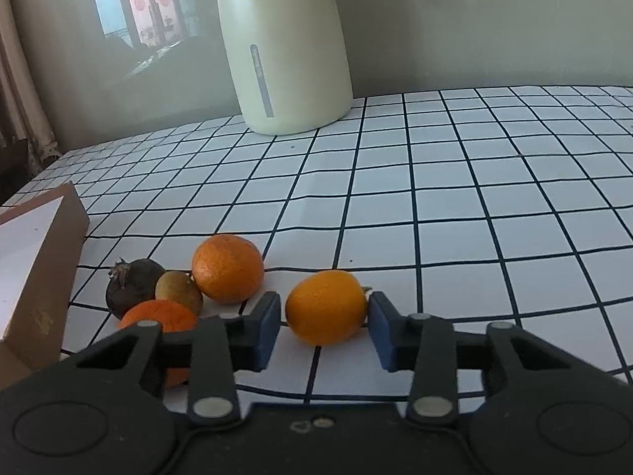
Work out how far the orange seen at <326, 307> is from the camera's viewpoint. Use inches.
Somewhere near 5.3 inches.
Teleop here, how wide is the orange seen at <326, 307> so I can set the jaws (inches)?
Around 1.3 inches, I'd say.
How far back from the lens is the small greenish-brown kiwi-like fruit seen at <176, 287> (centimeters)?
Depth: 18.2 centimeters.
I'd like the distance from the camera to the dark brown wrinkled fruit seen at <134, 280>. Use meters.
The depth is 0.192 meters.
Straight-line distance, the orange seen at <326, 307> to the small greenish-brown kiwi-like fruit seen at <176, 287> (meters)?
Straight line: 0.092 meters.
